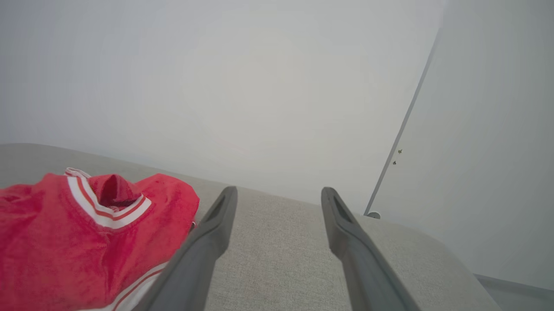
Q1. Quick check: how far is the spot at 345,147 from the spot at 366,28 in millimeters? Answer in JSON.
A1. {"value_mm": 285}

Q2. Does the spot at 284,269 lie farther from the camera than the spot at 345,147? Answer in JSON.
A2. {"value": false}

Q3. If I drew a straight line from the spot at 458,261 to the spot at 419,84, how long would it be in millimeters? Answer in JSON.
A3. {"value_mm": 414}

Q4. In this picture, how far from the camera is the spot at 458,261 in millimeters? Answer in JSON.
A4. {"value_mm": 389}

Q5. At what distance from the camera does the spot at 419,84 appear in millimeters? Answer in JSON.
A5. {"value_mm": 526}

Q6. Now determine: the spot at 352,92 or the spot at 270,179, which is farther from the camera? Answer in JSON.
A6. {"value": "spot at 270,179"}

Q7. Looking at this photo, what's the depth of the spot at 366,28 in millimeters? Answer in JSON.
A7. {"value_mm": 482}

